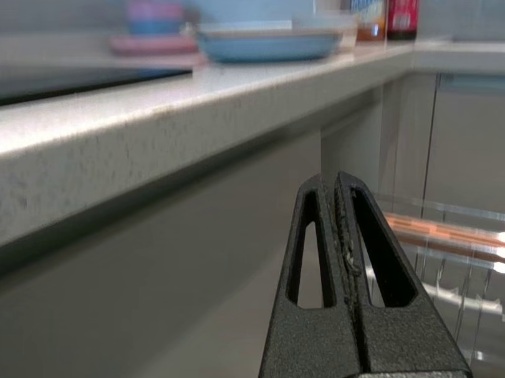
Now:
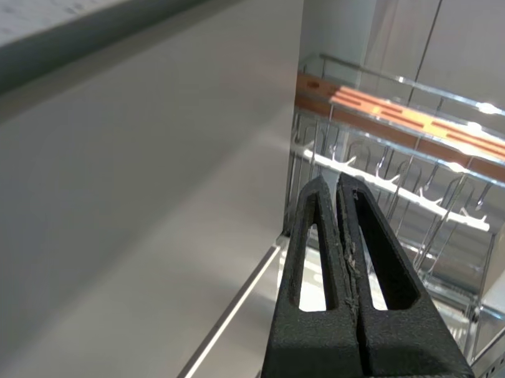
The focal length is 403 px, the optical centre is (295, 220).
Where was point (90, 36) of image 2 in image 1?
[199, 172]
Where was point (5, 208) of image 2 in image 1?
[151, 264]
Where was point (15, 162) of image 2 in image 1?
[159, 237]
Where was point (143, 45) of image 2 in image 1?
[224, 177]
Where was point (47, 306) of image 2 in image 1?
[160, 340]
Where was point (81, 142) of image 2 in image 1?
[190, 230]
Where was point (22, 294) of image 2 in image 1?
[149, 325]
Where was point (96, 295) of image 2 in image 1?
[186, 342]
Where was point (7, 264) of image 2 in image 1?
[146, 301]
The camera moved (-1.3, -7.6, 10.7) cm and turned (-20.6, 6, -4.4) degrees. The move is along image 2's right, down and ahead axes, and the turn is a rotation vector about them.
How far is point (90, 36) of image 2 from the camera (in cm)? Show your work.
Match in image 1: (199, 172)
Lens distortion: small
Without the rotation = (199, 172) rotated by (20.6, -6, 4.4) degrees = (148, -4)
Disparity in x = 148 - 90 = 58 px
Pixels from centre = 148 - 295 = -147 px
Depth = (focal length · move right - pixels from centre · move ahead) / disparity = (403 · (-1.3) - (-147) · 10.7) / 58 = (-523.9 - (-1572.9)) / 58 = 1049 / 58 = 18.1 cm
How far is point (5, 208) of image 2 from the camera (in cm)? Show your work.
Match in image 1: (151, 264)
Lens distortion: small
Without the rotation = (151, 264) rotated by (20.6, -6, 4.4) degrees = (98, 101)
Disparity in y = 101 - 208 = -107 px
Pixels from centre = 101 - 220 = -119 px
Depth = (focal length · move down - pixels from centre · move ahead) / disparity = (403 · (-7.6) - (-119) · 10.7) / (-107) = (-3062.8 - (-1273.3)) / (-107) = -1789.5 / (-107) = 16.7 cm
